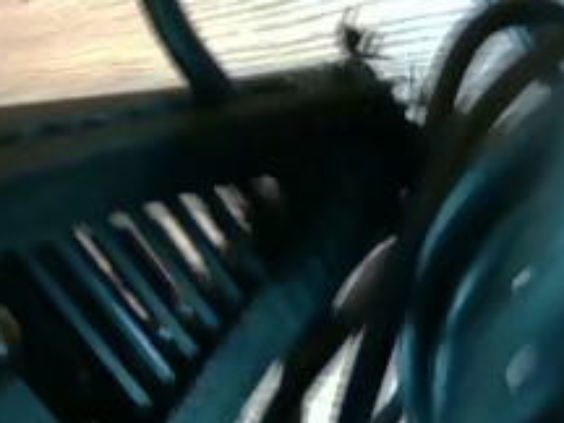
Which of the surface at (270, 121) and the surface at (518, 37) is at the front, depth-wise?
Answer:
the surface at (270, 121)
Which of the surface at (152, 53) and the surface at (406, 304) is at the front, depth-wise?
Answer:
the surface at (406, 304)
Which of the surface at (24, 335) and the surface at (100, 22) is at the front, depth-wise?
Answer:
the surface at (24, 335)
